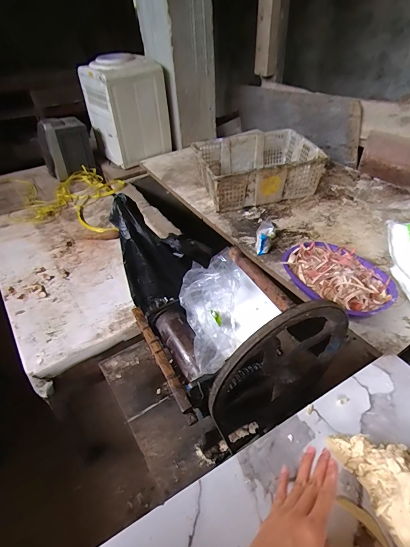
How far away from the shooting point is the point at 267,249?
1063mm

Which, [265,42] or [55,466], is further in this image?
[265,42]

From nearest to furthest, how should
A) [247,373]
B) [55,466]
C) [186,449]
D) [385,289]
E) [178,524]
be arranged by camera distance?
[178,524] → [247,373] → [186,449] → [385,289] → [55,466]

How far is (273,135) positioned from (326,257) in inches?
32.61

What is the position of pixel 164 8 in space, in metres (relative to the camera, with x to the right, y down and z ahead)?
(-0.174, -1.125, 1.372)

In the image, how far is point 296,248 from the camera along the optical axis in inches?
37.65

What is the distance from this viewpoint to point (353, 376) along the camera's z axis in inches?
19.51

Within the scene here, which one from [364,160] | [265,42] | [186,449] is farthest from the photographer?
[265,42]

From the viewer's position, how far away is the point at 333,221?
118.7cm

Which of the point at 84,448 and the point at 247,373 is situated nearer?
the point at 247,373

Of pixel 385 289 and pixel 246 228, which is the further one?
pixel 246 228

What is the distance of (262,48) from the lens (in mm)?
1669

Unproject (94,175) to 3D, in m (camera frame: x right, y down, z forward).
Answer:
(-0.546, -0.487, 1.595)

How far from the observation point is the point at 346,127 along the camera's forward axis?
4.790 ft

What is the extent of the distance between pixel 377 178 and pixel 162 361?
4.357 ft

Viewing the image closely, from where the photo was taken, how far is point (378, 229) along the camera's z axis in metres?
1.143

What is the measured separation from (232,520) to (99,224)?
3.818 ft

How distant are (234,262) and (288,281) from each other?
44.7 cm

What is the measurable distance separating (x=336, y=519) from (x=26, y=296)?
3.205 feet

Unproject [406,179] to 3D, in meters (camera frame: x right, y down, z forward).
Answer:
(0.835, -0.389, 1.337)

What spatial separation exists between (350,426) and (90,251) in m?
1.003

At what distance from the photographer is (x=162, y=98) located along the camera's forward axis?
5.137ft

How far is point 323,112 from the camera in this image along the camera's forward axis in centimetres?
149.0
